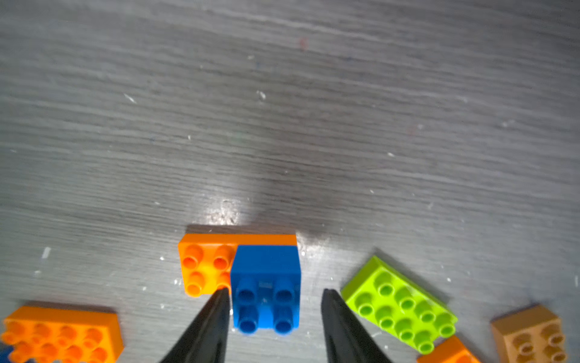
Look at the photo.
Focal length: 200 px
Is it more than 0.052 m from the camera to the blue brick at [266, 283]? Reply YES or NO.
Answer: YES
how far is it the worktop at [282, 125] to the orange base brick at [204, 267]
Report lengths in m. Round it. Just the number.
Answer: 0.08
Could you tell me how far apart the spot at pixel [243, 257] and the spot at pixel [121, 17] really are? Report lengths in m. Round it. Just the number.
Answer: 0.11
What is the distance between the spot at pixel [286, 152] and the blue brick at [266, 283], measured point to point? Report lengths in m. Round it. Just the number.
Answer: 0.06
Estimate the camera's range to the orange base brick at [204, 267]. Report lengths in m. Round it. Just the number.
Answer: 0.11
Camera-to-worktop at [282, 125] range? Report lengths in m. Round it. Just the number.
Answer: 0.10
